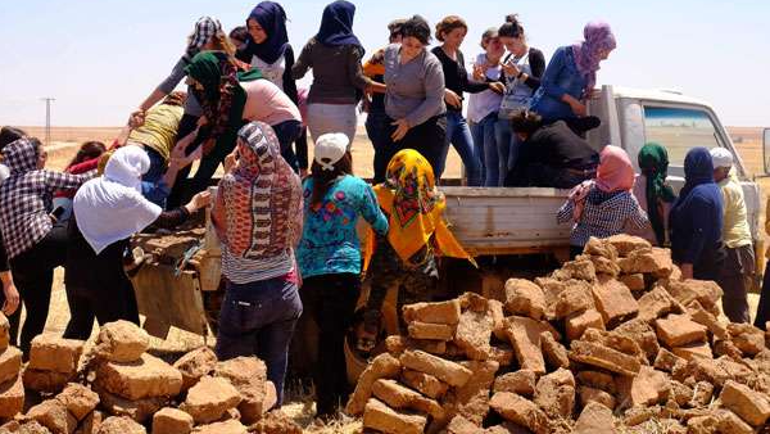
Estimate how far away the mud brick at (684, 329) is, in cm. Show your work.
Edges: (656, 332), (706, 327)
Physical span: about 29.5 cm
Span in the image = sqrt((706 - 656)^2 + (332 - 327)^2) = 50 px
Focal length: about 1060 px
Depth = focal length * physical span / span in the image = 1060 * 29.5 / 50 = 625.4 cm
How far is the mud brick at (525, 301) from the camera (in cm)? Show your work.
Edges: (504, 302), (545, 302)
Physical span: about 22.8 cm
Span in the image = 545 - 504 = 41 px
Depth = focal length * physical span / span in the image = 1060 * 22.8 / 41 = 589.5 cm
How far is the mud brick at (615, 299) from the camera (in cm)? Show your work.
Edges: (599, 279), (621, 322)
Physical span: about 27.4 cm
Span in the image = sqrt((621 - 599)^2 + (322 - 279)^2) = 48 px
Depth = focal length * physical span / span in the image = 1060 * 27.4 / 48 = 605.1 cm
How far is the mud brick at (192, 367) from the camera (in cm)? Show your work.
Edges: (181, 374), (215, 353)
Physical span: about 17.6 cm
Span in the image = sqrt((215 - 181)^2 + (374 - 353)^2) = 40 px
Depth = focal length * physical span / span in the image = 1060 * 17.6 / 40 = 466.4 cm
